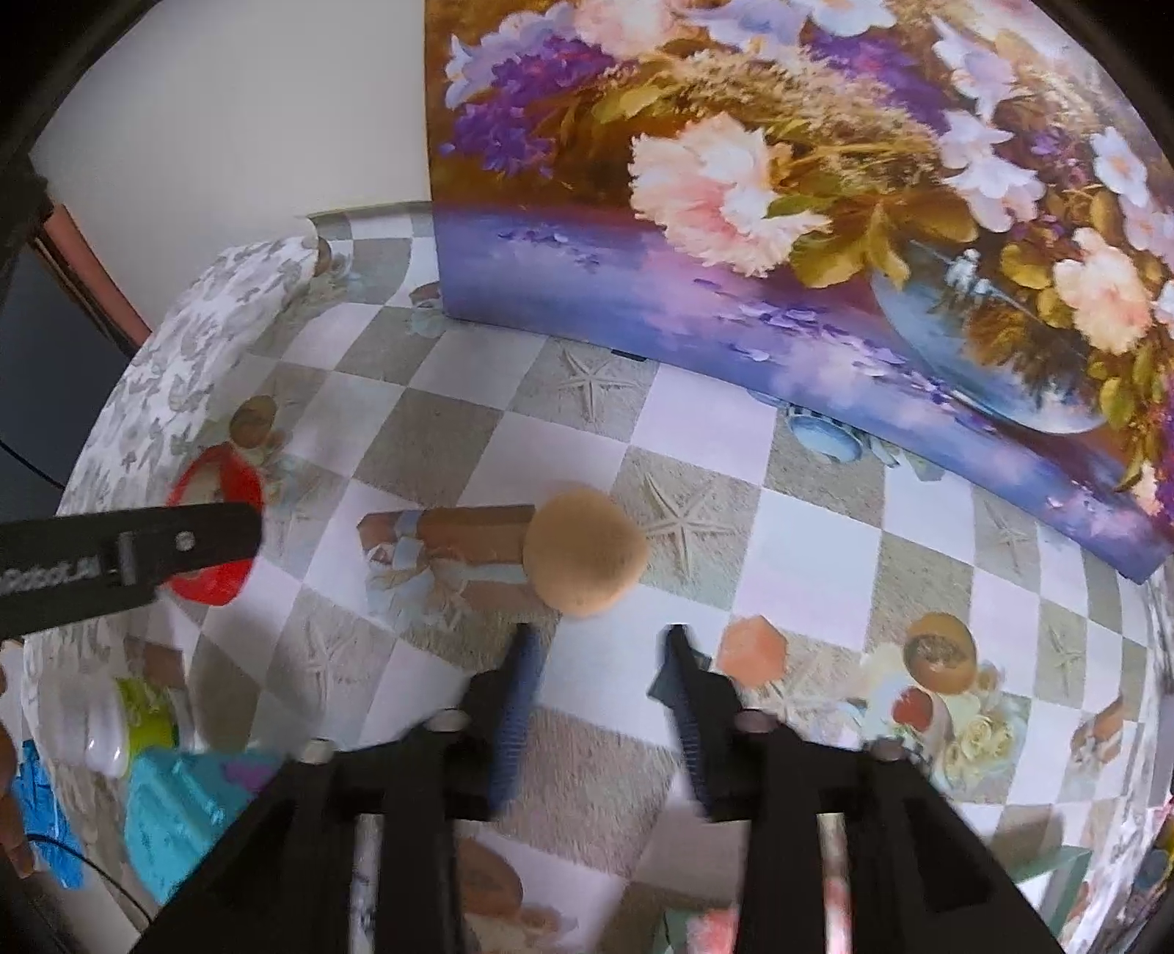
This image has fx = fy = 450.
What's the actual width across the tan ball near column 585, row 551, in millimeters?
52
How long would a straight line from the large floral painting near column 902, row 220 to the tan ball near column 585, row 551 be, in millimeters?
204
